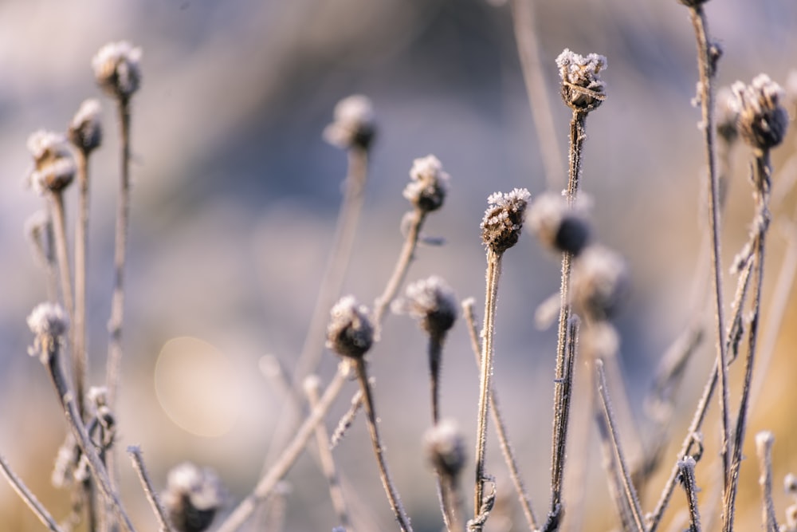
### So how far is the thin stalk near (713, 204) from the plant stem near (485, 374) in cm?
5.1

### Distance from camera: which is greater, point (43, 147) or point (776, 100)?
point (43, 147)

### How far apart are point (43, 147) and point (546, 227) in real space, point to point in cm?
15.1

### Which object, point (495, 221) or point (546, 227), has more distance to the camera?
point (495, 221)

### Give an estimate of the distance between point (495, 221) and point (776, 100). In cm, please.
6.1

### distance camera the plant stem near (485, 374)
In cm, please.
20.5

